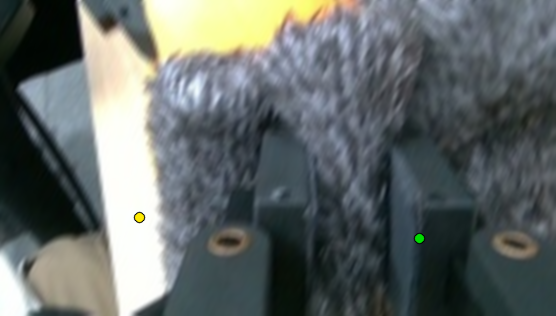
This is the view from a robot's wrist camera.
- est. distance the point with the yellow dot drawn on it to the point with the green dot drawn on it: 8.8 in
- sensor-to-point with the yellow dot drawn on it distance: 10.9 in
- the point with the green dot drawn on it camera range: 2.9 in
